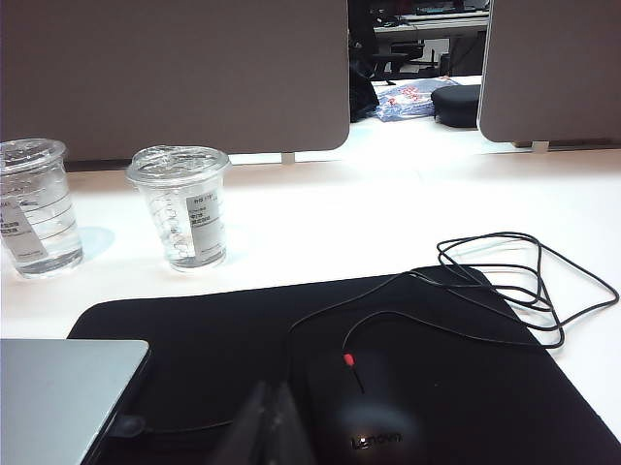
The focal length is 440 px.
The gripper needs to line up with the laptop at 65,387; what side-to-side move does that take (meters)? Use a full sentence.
The lateral move that lines the hand up with the laptop at 65,387 is 0.152 m left.

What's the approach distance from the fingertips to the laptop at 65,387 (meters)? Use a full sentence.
Only counting the approach direction, the laptop at 65,387 is forward of the fingertip plane by 0.121 m.

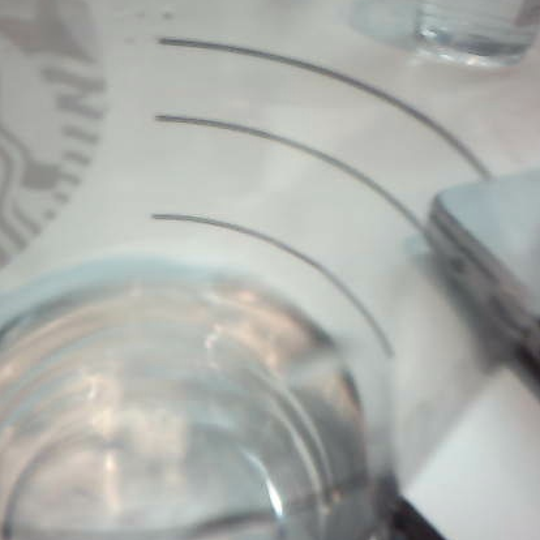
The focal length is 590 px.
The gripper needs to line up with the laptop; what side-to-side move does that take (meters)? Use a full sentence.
The lateral move that lines the hand up with the laptop is 0.091 m right.

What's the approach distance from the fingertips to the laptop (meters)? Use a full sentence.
Only counting the approach direction, the laptop is forward of the fingertip plane by 0.077 m.

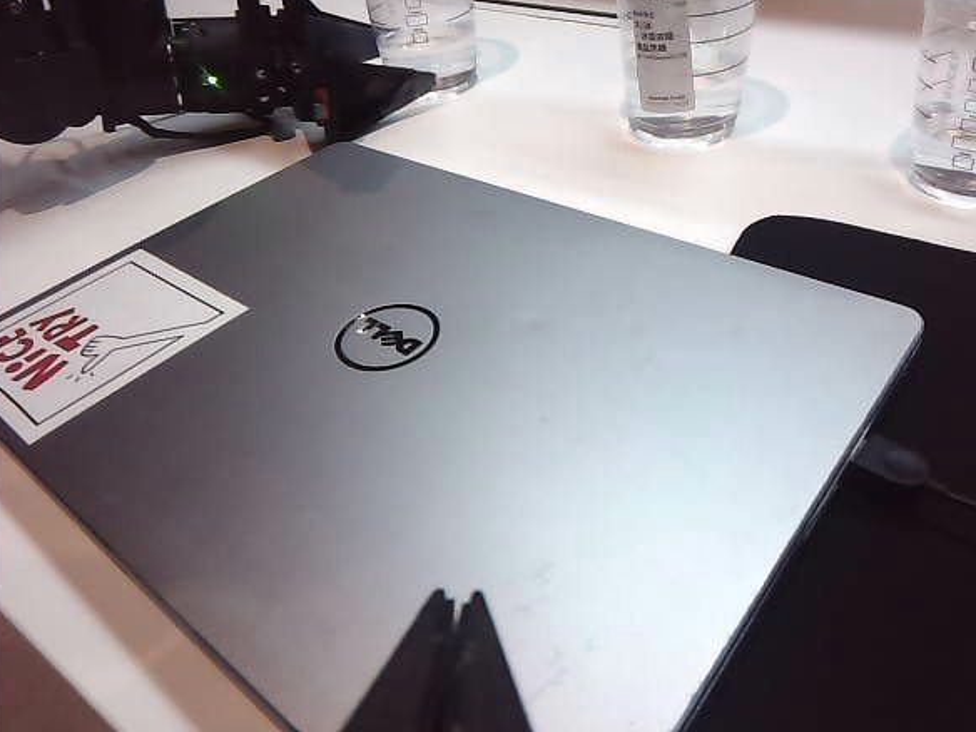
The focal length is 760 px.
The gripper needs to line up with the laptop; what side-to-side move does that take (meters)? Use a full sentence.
The lateral move that lines the hand up with the laptop is 0.045 m left.

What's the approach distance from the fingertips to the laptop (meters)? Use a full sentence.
Only counting the approach direction, the laptop is forward of the fingertip plane by 0.154 m.

